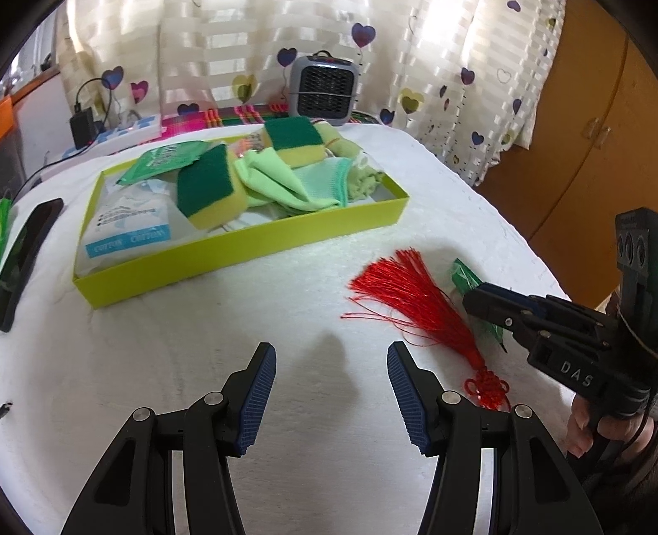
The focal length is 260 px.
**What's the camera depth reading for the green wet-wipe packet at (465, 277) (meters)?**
0.207

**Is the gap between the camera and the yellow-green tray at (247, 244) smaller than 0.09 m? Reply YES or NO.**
NO

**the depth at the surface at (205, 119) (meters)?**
0.391

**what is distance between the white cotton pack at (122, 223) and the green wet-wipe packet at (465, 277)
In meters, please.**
0.265

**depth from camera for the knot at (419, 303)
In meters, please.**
0.191

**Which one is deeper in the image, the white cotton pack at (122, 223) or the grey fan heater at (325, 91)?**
grey fan heater

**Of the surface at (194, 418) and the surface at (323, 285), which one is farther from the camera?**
surface at (323, 285)

